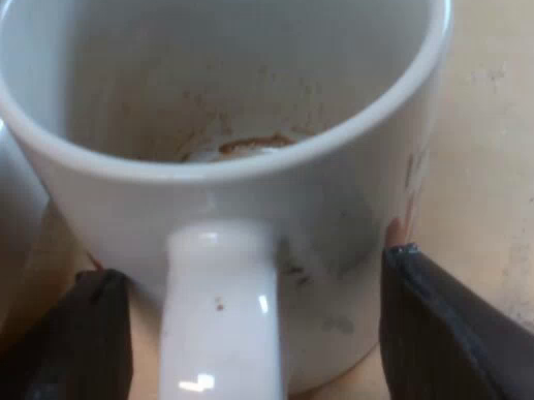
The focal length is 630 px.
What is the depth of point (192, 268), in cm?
9.2
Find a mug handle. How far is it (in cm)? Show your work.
Pixel: (220, 322)
Opposite edges: (164, 310), (277, 310)
Size in pixels = 277 - 164 = 113 px
Physical size ≈ 1.6 cm
Distance = focal length × physical size / size in pixels = 630 × 1.6 / 113 = 8.9 cm
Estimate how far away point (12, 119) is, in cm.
9.9
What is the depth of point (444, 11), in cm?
11.0
